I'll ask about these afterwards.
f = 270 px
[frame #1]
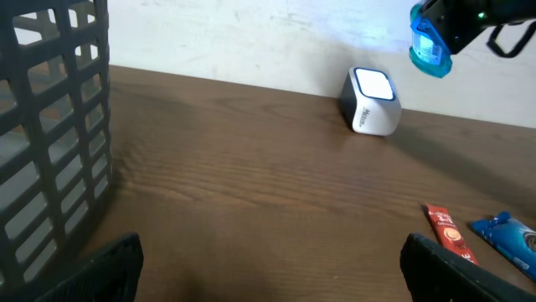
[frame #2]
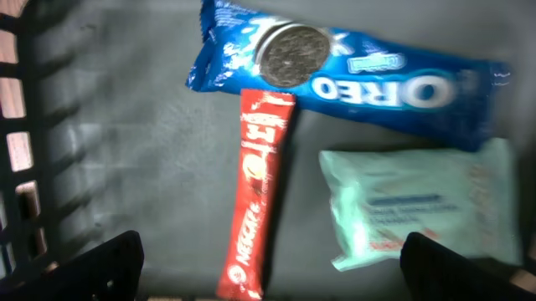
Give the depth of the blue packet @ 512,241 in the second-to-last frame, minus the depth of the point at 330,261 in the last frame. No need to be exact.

10 cm

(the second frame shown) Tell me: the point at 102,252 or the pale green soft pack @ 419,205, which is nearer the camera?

The point at 102,252

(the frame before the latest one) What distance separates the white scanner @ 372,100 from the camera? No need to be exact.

48 cm

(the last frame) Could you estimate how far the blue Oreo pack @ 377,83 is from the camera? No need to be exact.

17 cm

